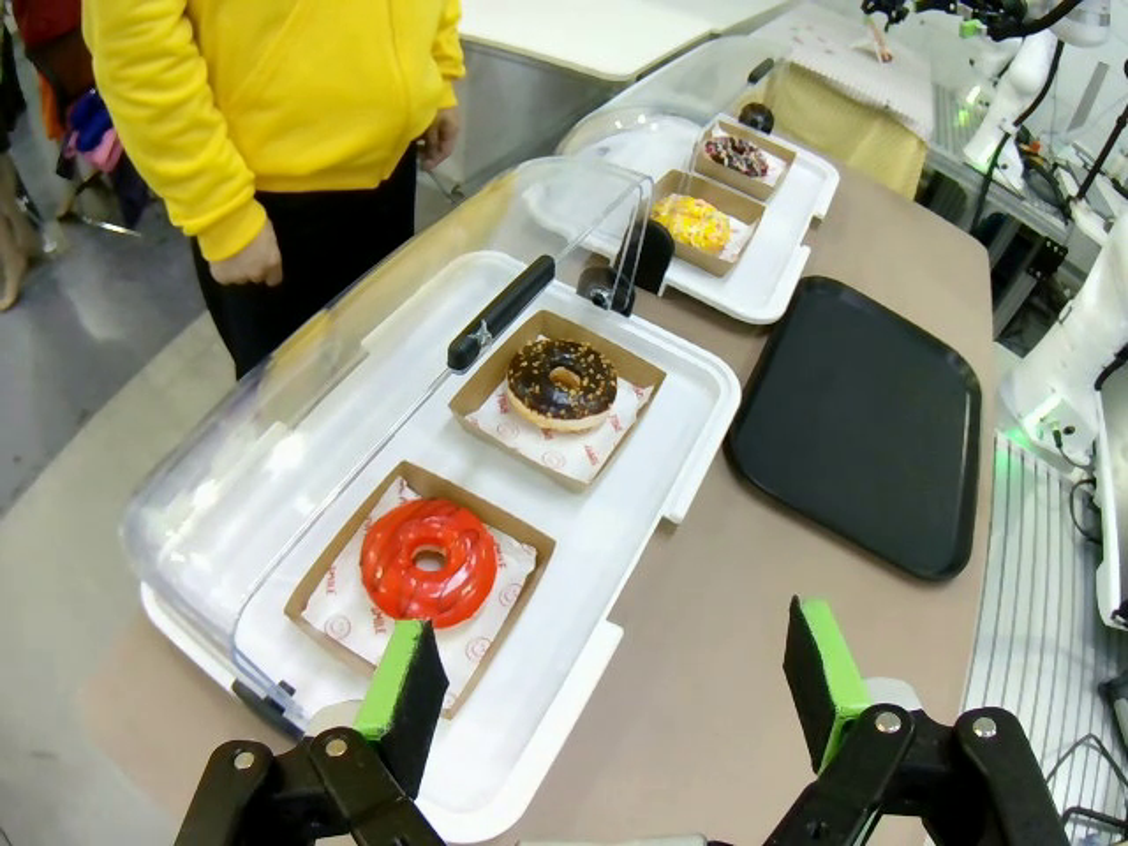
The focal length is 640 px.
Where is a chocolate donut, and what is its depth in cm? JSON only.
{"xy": [561, 383], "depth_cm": 52.4}
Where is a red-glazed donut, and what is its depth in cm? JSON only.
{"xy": [448, 594], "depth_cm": 39.3}
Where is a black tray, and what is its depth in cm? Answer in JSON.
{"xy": [855, 427], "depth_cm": 59.0}
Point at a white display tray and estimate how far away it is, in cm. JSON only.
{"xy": [490, 753], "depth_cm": 36.6}
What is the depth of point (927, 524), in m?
0.531
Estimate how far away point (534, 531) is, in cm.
43.8
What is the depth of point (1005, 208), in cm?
143.8
